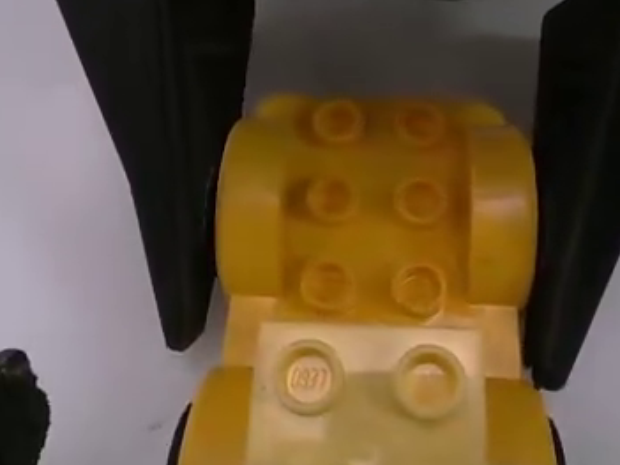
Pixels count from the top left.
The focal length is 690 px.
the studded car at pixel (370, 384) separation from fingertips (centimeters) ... 0.2
